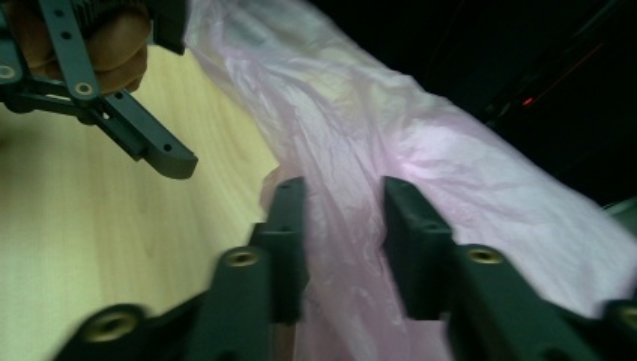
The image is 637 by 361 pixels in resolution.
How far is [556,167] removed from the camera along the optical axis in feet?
4.831

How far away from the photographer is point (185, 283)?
0.306 m

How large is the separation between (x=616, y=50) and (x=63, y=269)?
6.755 ft

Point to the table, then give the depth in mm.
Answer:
(90, 226), 304 mm

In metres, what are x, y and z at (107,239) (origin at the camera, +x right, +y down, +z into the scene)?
(-0.196, 0.055, 0.302)

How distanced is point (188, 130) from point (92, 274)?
19.2 cm

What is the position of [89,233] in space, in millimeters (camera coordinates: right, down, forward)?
(-211, 49, 300)

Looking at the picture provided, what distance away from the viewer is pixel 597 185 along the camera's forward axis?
161.6 centimetres

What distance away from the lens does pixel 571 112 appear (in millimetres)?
1552

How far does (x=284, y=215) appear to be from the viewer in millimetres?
79

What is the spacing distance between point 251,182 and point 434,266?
340mm

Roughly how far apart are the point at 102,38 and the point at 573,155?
1.742 m

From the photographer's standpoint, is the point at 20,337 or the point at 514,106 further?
the point at 514,106

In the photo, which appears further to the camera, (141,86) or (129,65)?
(141,86)

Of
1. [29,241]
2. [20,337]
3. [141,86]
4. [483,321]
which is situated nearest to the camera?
[483,321]

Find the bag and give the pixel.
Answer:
(419, 158)

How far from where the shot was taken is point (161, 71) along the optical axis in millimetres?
439

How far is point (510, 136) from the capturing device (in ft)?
6.374

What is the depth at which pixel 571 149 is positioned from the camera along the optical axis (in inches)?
56.63
